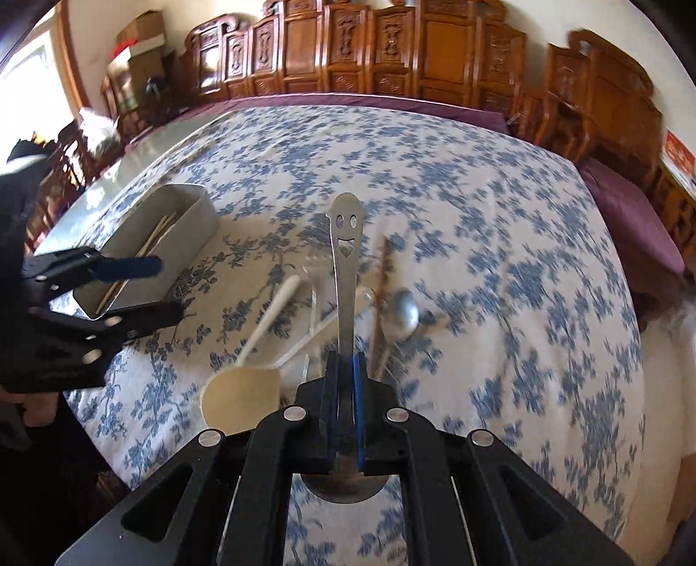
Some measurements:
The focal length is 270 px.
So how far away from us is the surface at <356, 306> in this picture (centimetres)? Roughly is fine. About 24 cm.
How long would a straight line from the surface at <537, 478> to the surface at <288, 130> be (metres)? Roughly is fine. About 0.62 m.
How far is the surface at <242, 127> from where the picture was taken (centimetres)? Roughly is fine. About 57 cm.
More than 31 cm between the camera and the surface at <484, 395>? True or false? False.
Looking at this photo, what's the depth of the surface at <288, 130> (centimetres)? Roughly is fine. About 51 cm.
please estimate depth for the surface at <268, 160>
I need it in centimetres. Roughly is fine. About 43 cm.
